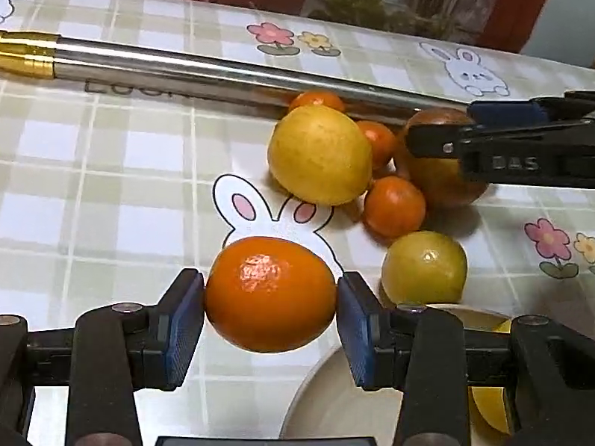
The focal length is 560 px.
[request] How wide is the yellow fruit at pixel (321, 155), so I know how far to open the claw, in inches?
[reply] 2.4 inches
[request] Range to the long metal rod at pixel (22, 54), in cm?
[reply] 34.7 centimeters
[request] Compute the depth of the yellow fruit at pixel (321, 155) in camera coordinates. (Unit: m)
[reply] 0.310 meters
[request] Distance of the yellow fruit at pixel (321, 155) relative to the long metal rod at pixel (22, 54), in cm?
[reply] 20.9 centimeters
